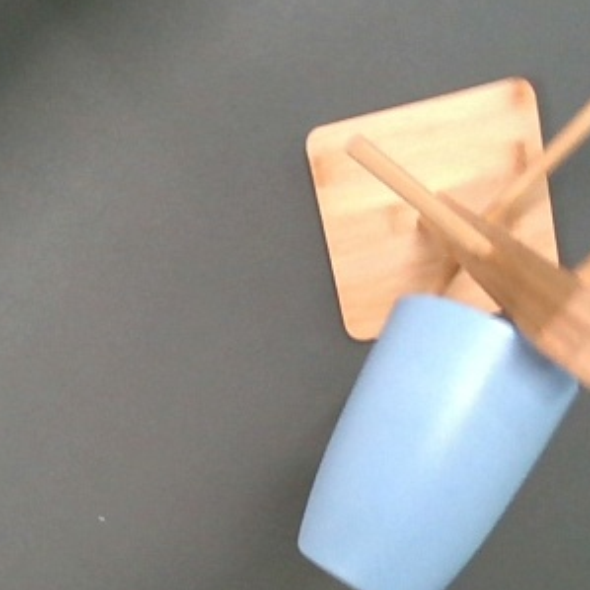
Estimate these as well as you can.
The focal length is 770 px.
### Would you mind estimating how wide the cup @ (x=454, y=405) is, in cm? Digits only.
7.1

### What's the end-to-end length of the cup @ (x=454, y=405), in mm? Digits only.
112

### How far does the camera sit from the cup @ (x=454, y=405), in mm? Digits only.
269

